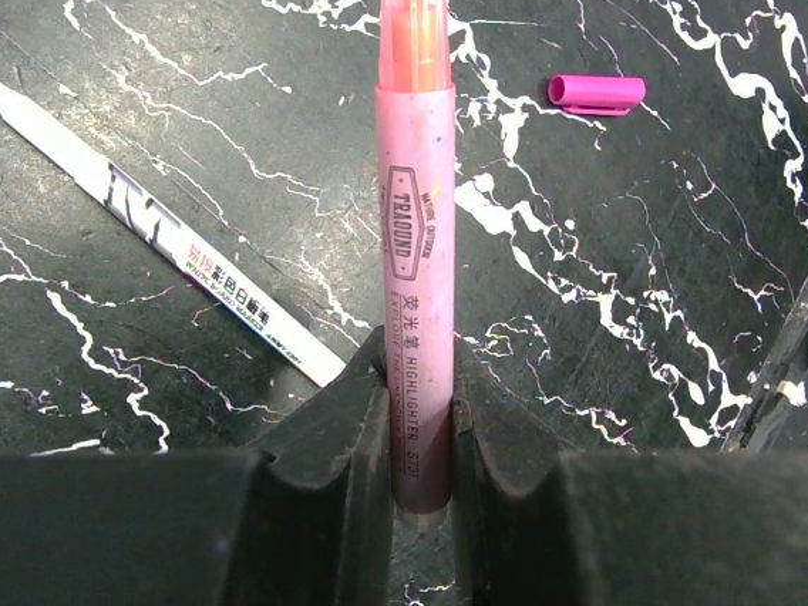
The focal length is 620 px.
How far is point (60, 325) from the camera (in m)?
0.16
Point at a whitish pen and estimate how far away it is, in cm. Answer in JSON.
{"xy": [101, 178], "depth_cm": 15.9}
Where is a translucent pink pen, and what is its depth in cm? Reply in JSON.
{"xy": [414, 93], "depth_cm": 7.9}
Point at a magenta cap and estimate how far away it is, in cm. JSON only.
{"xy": [591, 94], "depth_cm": 23.5}
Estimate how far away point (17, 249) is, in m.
0.15
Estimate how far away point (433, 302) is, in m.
0.09
